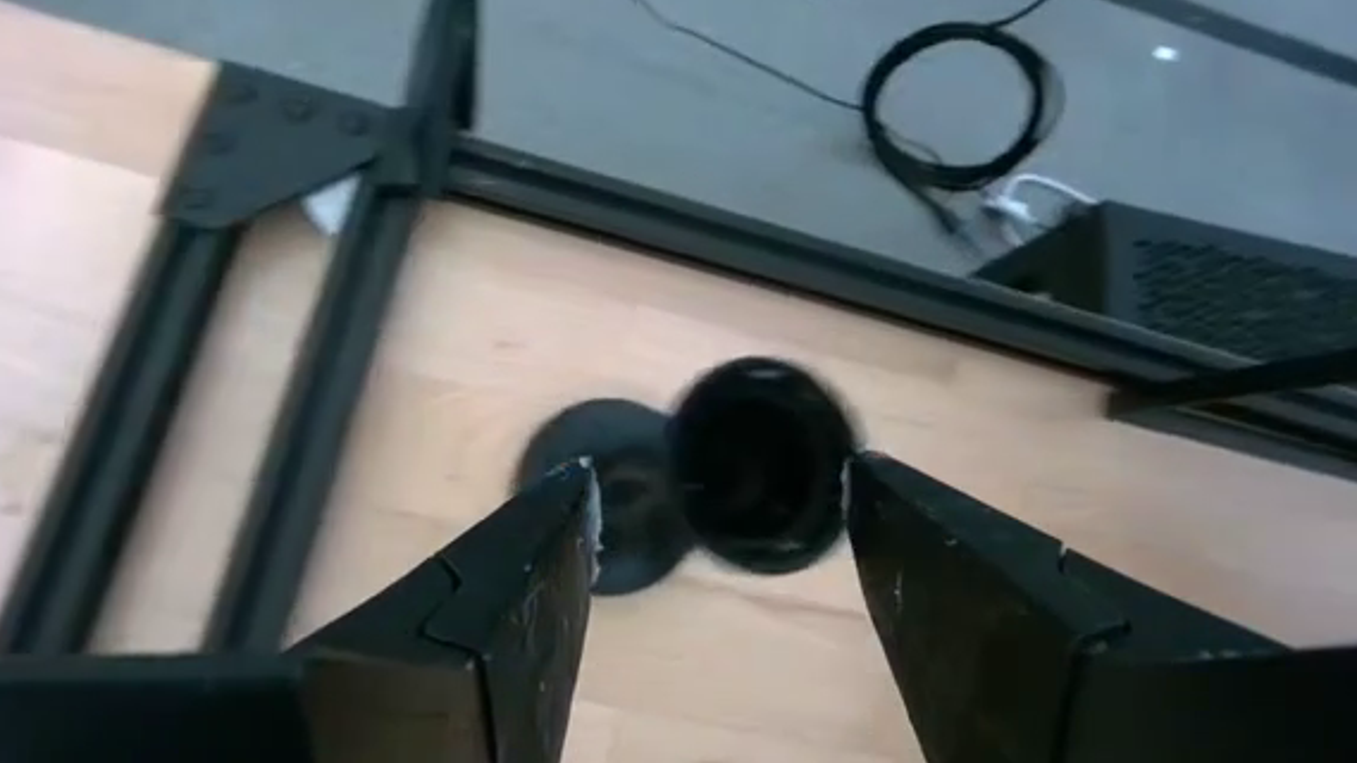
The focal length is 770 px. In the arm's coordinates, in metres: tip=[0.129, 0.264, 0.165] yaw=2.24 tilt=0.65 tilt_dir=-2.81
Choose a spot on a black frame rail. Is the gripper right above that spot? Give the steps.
Black frame rail: at (284, 134)
Spot straight below the gripper: (696, 486)
Offset right in the image ≈ -0.097 m
Offset up in the image ≈ 0.127 m
Image right, in the arm's axes = (cos(yaw), sin(yaw)) = (cos(2.24), sin(2.24)) = (-0.620, 0.784)
Image up, in the arm's axes = (-sin(yaw), cos(yaw)) = (-0.784, -0.620)
Move = offset right * image right + offset up * image up = -0.097 * (-0.620, 0.784) + 0.127 * (-0.784, -0.620) = (-0.039, -0.155) m
Goal = tip + move = (0.129, 0.264) + (-0.039, -0.155) = (0.090, 0.109) m
Length of the move = sqrt((-0.039)^2 + (-0.155)^2) = 0.160 m
Lined up (within 0.02 m)? 0.160 >= 0.02, so no
